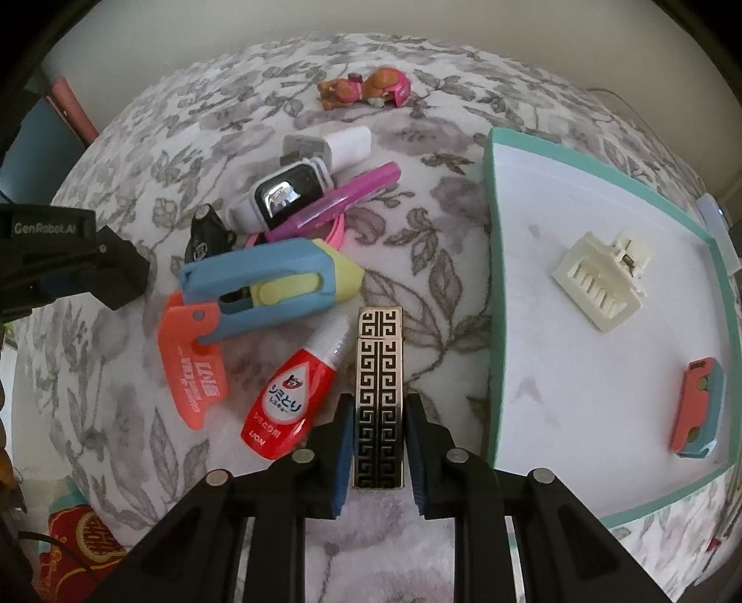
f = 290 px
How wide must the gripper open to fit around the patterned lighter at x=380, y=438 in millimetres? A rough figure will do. 19
